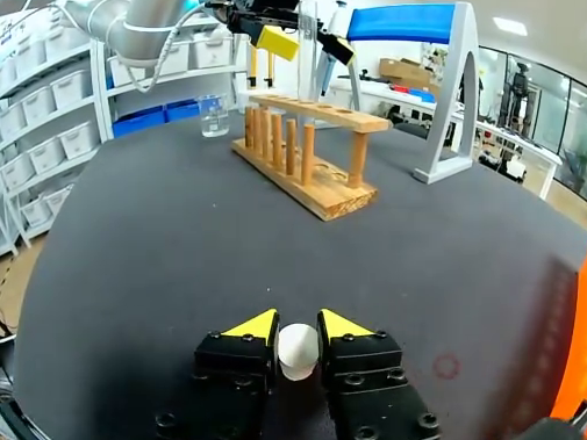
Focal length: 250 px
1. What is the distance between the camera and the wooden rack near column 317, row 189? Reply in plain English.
Relative to the camera, the wooden rack near column 317, row 189 sits at a depth of 0.23 m.
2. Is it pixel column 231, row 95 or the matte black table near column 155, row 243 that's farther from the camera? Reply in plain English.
Of pixel column 231, row 95 and the matte black table near column 155, row 243, the camera is farther from pixel column 231, row 95.
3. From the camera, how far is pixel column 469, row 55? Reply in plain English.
Pixel column 469, row 55 is at a depth of 0.22 m.
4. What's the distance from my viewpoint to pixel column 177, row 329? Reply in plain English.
Pixel column 177, row 329 lies at roughly 0.12 m from the camera.
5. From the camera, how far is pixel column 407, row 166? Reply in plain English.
The camera is separated from pixel column 407, row 166 by 0.33 m.
